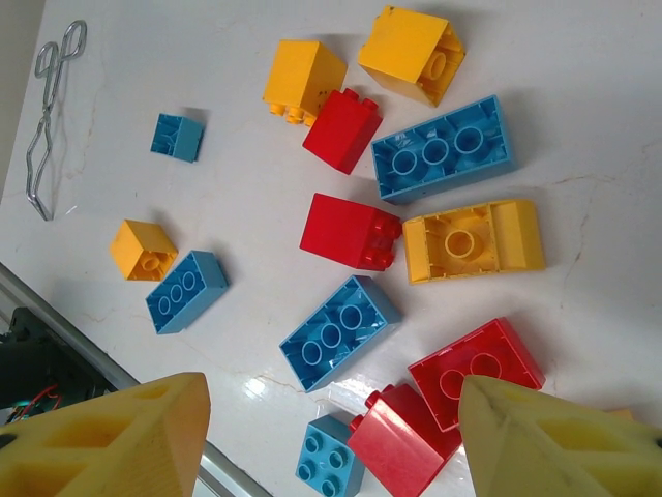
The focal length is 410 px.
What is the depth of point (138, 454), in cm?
6.3
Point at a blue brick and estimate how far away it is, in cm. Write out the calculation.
Location: (458, 149)
Endpoints: (430, 120), (451, 187)
Span in the image = √((451 − 430)² + (187 − 120)²) = 70 px
Actual span ≈ 3.4 cm
Distance = focal length × actual span ÷ span in the image = 410 × 3.4 ÷ 70 = 19.9 cm
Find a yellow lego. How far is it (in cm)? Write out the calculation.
Location: (412, 54)
Endpoints: (372, 32), (455, 73)
Span in the image = √((455 − 372)² + (73 − 32)²) = 93 px
Actual span ≈ 4.8 cm
Distance = focal length × actual span ÷ span in the image = 410 × 4.8 ÷ 93 = 21.2 cm
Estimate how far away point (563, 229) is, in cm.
18.1
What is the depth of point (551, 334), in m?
0.179
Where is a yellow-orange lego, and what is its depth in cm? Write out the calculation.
Location: (483, 238)
Endpoints: (406, 247), (537, 233)
Span in the image = √((537 − 406)² + (247 − 233)²) = 132 px
Actual span ≈ 5.9 cm
Distance = focal length × actual span ÷ span in the image = 410 × 5.9 ÷ 132 = 18.3 cm
